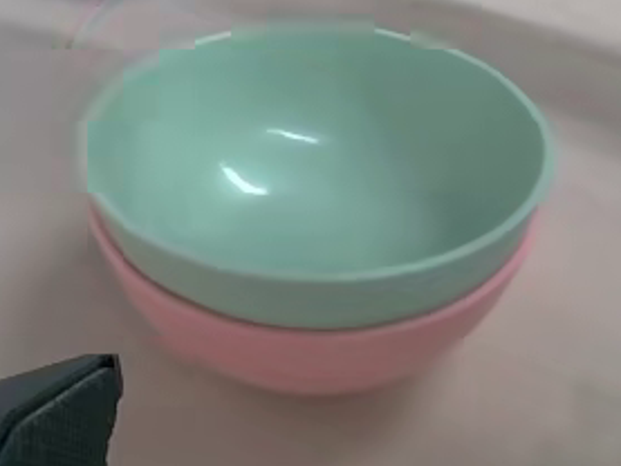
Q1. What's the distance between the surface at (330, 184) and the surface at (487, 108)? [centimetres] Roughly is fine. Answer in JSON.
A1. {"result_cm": 7}

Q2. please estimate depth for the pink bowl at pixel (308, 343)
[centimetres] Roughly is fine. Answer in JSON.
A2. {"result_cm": 22}

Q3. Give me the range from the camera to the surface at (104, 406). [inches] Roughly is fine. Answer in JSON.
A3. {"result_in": 4}

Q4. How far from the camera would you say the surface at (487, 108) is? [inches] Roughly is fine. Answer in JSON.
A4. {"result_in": 11}

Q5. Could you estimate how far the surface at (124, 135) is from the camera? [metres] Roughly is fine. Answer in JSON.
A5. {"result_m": 0.28}

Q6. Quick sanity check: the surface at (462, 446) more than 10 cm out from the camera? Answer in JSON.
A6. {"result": true}

